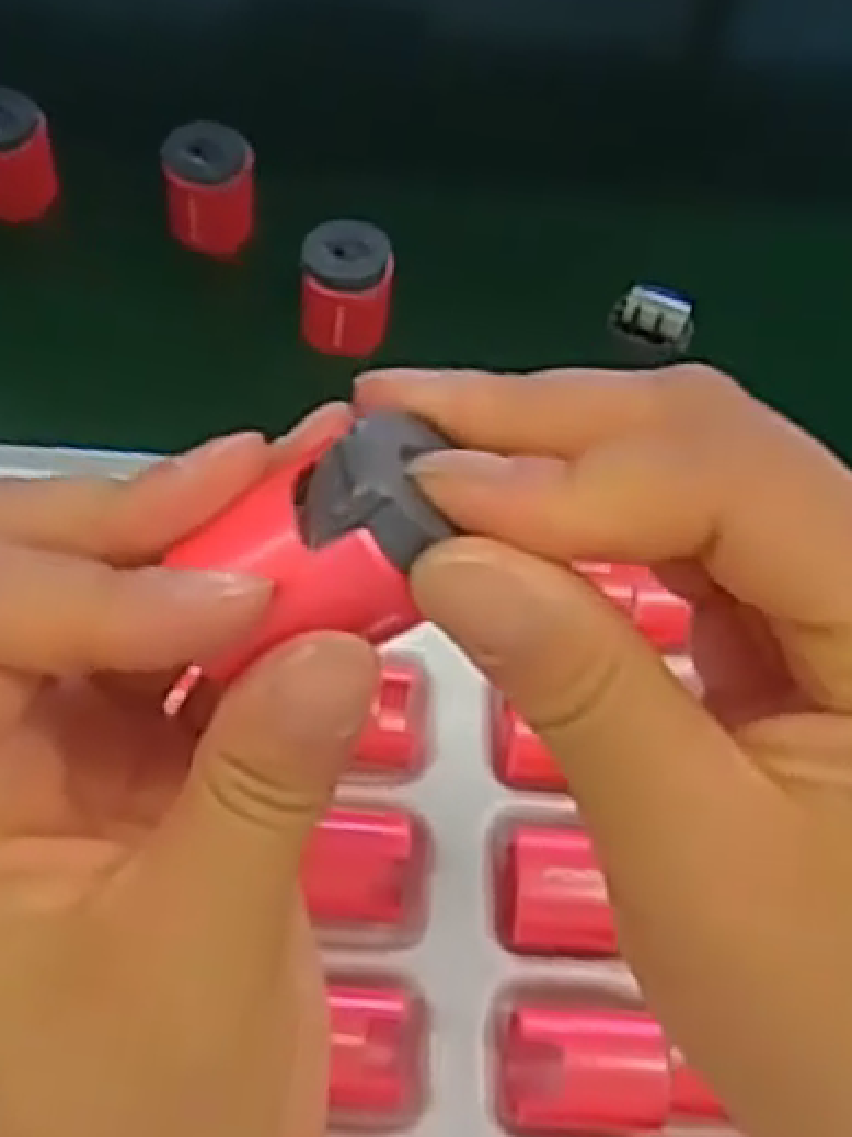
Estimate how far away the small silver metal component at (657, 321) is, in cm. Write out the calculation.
Edge pixels: (609, 321), (694, 321)
Real size ≈ 2.9 cm
Size in pixels = 694 - 609 = 85 px
Focal length ≈ 1470 px
Distance from the camera = focal length × real size / size in pixels = 1470 × 2.9 / 85 = 50.2 cm
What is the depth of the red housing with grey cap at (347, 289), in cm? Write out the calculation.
Edge pixels: (347, 219), (347, 358)
Real size ≈ 4.7 cm
Size in pixels = 358 - 219 = 139 px
Distance from the camera = focal length × real size / size in pixels = 1470 × 4.7 / 139 = 49.7 cm
